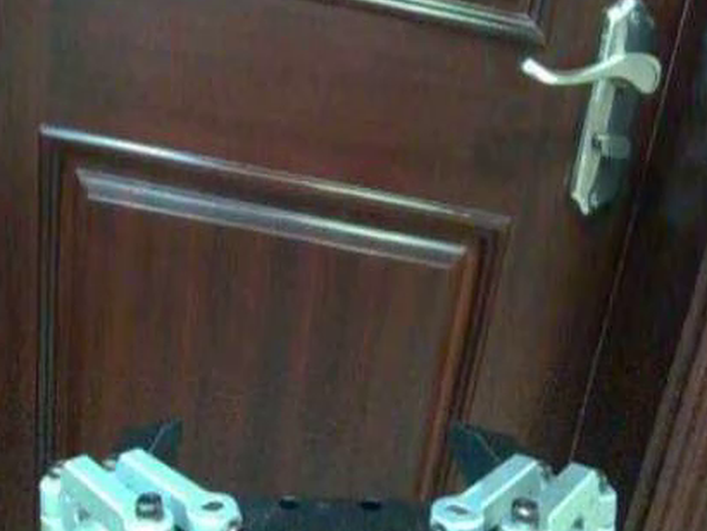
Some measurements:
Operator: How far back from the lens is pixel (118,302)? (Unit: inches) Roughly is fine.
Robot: 21
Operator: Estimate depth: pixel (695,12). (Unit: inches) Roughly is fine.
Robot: 20
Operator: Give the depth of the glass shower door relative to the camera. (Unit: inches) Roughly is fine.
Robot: not in the image
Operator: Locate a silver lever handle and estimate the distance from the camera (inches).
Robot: (600,88), 21 in
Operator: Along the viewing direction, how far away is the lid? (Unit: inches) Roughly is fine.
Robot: not in this picture
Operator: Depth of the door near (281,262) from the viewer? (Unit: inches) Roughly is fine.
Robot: 22
